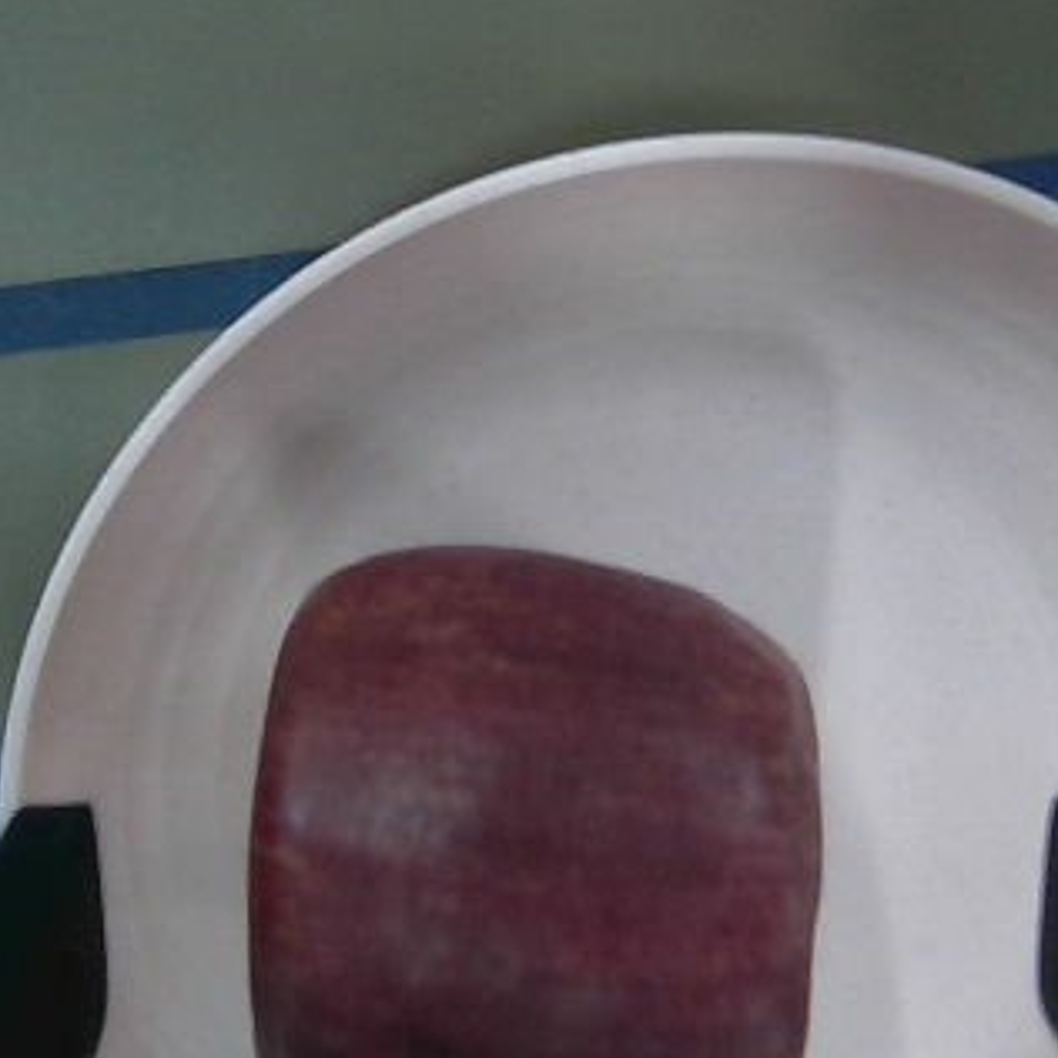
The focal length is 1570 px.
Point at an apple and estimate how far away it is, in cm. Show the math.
Position in the image: (537, 811)
Edges: (252, 850), (816, 899)
Span in pixels = sqrt((816 - 252)**2 + (899 - 850)**2) = 566 px
Actual span ~ 6.0 cm
Distance from the camera = focal length * actual span / span in pixels = 1570 * 6.0 / 566 = 16.6 cm
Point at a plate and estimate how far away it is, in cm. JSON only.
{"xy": [865, 393], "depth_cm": 22.7}
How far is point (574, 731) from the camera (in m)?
0.166
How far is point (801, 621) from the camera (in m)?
0.236
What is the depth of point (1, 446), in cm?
23.3
